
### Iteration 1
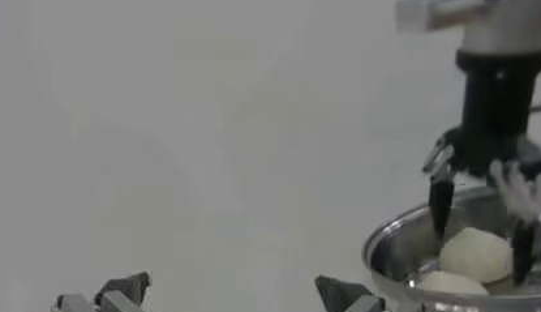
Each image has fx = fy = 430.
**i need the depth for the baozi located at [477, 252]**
The camera is 19.1 in from the baozi located at [477, 252].


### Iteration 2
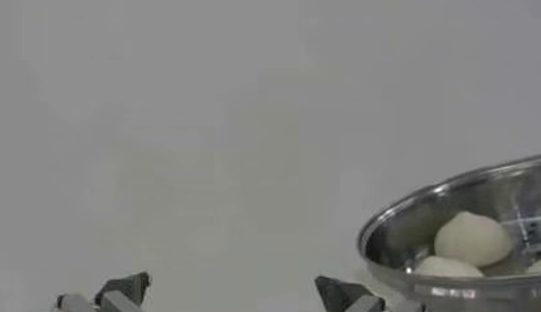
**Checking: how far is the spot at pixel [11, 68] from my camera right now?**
It's about 24.5 in away.

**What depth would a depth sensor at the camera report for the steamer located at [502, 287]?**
The depth is 12.3 in.


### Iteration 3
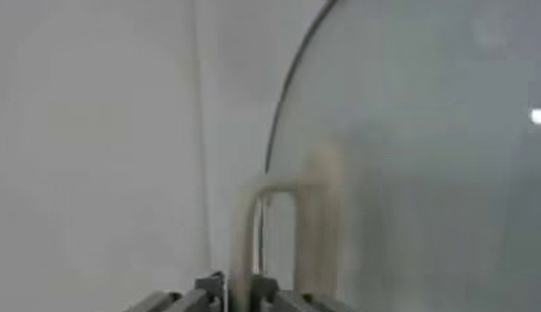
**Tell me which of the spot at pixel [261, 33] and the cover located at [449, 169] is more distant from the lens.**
The spot at pixel [261, 33] sits farther back.

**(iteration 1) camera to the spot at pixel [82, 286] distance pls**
It's roughly 26.1 in from the lens.

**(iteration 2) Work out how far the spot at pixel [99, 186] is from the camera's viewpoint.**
Maybe 25.5 in.

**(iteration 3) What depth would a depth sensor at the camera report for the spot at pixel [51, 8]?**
That's 19.3 in.

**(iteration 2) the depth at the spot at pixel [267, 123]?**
It's roughly 26.3 in from the lens.

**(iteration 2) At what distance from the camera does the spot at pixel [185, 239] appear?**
Close to 26.4 in.

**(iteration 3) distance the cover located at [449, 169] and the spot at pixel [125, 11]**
Estimated: 17.9 in.

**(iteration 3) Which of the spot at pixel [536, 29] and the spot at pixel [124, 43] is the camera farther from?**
I think the spot at pixel [124, 43].

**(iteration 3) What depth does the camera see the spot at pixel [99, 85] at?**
20.3 in.

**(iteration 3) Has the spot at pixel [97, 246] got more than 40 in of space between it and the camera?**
no

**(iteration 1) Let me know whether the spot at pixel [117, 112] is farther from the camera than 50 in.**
no

